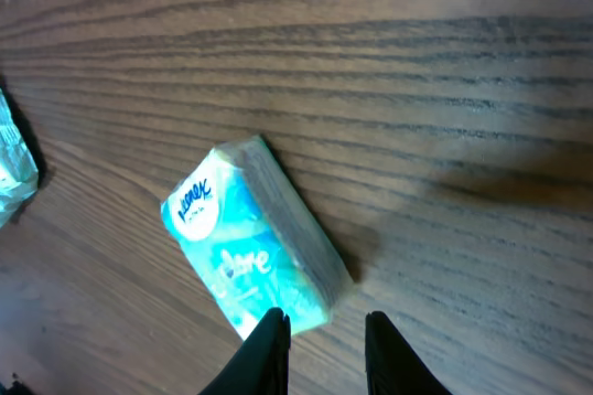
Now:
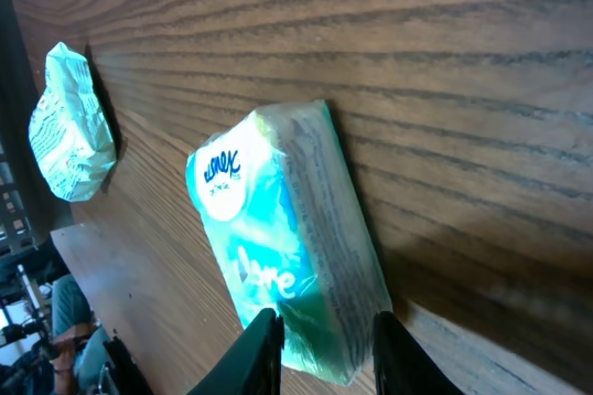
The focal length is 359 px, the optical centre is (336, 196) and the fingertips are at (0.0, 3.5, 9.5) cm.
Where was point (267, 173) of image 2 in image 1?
[232, 184]
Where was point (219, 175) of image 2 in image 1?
[194, 203]
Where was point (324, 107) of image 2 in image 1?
[259, 139]
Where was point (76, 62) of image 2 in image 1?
out of view
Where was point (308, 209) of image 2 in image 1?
[266, 203]
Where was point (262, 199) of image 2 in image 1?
[232, 204]
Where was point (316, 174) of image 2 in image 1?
[266, 181]
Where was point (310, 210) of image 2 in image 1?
[267, 204]
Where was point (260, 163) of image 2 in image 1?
[226, 180]
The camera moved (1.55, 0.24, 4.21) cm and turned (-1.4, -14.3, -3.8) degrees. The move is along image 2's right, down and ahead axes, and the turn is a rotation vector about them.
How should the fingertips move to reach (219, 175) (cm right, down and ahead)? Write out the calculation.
Same point in image 1: (194, 203)
Lens distortion: small
Corrected for the turn = (194, 203) rotated by (1.4, 14.3, 3.8) degrees = (290, 188)
Disparity in x = 290 - 219 = 71 px
Pixels from centre = 290 - 336 = -46 px
Depth = (focal length * move right - pixels from centre * move ahead) / disparity = (359 * 1.55 - (-46) * 4.21) / 71 = (556.45 - (-193.66)) / 71 = 750.11 / 71 = 10.6 cm
Right of the camera = (x - centre x) * depth / focal length = (219 - 336) * 10.6 / 359 = -3.5 cm
Down from the camera = (y - centre y) * depth / focal length = (175 - 196) * 10.6 / 359 = -0.6 cm
From the fingertips = (right, down, depth) - fingertips = (-3.5, -0.6, 10.6) - (0.0, 3.5, 9.5) = (-3.5, -4.1, 1.1) cm
Is that point where the fingertips would close? no
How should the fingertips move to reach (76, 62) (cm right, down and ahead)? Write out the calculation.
Same point in image 1: out of view, so can't triangulate
Estimated depth ~ 23.5 cm
Right of the camera ~ -17.2 cm
Down from the camera ~ -8.9 cm
From the fingertips = (right, down, depth) - fingertips = (-17.2, -8.9, 23.5) - (0.0, 3.5, 9.5) = (-17.2, -12.4, 14.0) cm
Is that point where the fingertips would close? no
